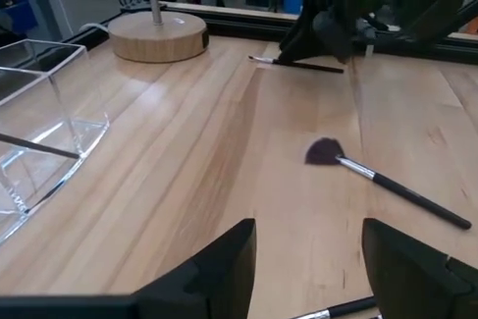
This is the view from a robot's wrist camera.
Input: Along the approach axis only, how far from the fingertips to the makeup brush at [324, 155]? A rough figure will do. Answer in a sentence.
Output: Projected onto the approach axis, the distance from the fingertips to the makeup brush at [324, 155] comes to 20 centimetres.
Input: Does the end effector have to travel left to line up with the makeup brush at [324, 155]?
Output: nope
